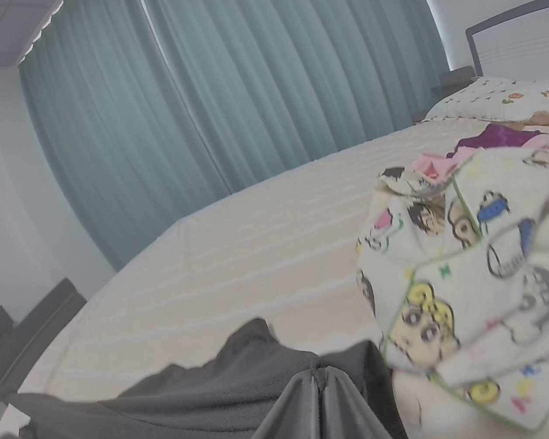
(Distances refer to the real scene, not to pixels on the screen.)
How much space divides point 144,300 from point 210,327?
0.29m

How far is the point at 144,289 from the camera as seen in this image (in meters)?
0.52

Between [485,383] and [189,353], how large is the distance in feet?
0.91

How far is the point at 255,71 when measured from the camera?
1307 mm

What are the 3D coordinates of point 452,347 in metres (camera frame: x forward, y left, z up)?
(0.072, -0.080, -0.057)

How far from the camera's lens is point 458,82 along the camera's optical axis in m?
0.96

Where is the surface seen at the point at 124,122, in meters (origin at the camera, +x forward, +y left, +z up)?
(1.504, 1.115, 0.737)

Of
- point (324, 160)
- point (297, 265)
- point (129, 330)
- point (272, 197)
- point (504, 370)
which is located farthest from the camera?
point (324, 160)

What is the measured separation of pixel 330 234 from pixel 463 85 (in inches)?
55.59

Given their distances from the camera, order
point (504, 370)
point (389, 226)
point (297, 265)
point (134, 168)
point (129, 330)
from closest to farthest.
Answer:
1. point (504, 370)
2. point (389, 226)
3. point (297, 265)
4. point (129, 330)
5. point (134, 168)

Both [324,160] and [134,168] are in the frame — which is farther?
[134,168]

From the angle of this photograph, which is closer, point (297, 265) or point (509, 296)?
point (509, 296)

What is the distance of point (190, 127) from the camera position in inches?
58.73

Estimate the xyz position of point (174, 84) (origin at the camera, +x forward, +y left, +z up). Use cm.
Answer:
(138.0, 67.9, 89.8)

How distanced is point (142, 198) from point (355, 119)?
1679mm

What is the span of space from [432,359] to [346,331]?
93 mm

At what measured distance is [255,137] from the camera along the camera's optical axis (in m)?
1.47

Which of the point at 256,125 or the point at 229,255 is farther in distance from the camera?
the point at 256,125

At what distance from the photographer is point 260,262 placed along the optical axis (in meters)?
0.35

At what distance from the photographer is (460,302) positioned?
81 millimetres

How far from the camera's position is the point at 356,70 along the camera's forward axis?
1.22m

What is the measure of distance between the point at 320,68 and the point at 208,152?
0.89 meters

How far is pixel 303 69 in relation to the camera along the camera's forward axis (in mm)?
1269
